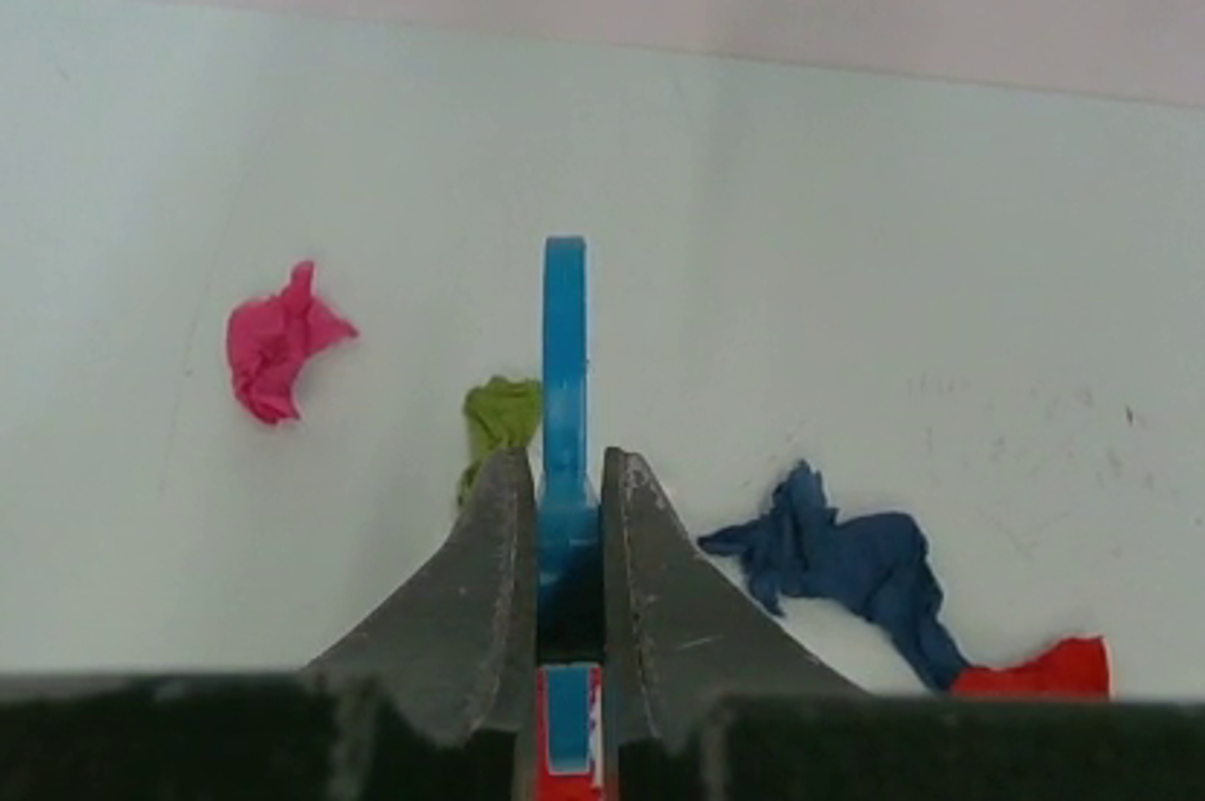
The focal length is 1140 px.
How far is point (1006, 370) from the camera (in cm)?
59.6
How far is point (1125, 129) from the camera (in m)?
0.698
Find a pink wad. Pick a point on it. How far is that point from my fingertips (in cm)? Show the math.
Where the fingertips would meet: pixel (566, 469), depth ≈ 14.9 cm
Pink wad: pixel (277, 329), depth ≈ 60.2 cm
Ahead = object depth − fingertip depth = 60.2 − 14.9 = 45.3 cm
Right of the fingertips ≈ -15.7 cm
Down from the fingertips ≈ -2.3 cm
Total distance = √(ahead² + right² + down²) = √(45.3² + (-15.7)² + (-2.3)²) = 48.0 cm
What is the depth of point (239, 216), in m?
0.661
